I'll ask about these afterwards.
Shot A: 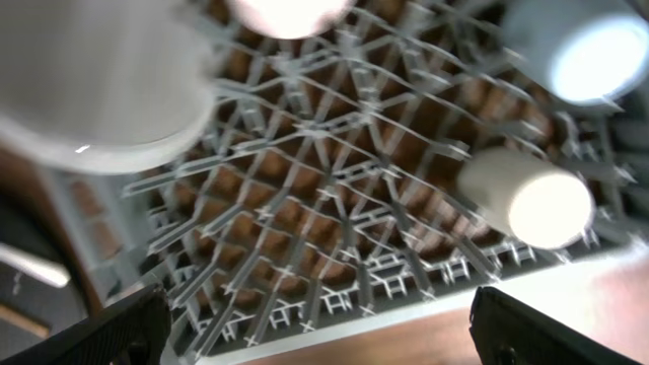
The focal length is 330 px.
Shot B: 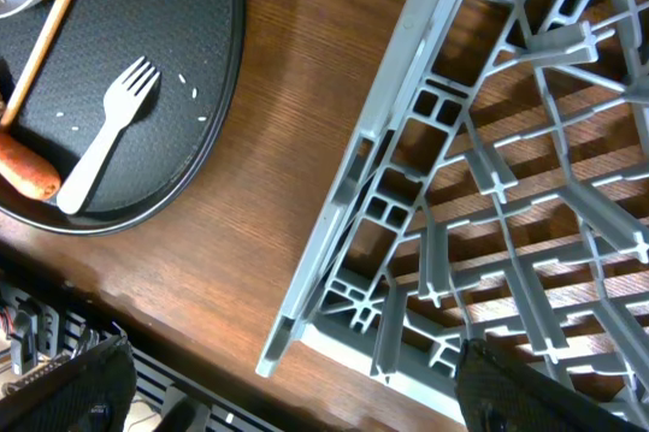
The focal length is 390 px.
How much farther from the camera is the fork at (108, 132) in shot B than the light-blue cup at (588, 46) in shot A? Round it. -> 10 cm
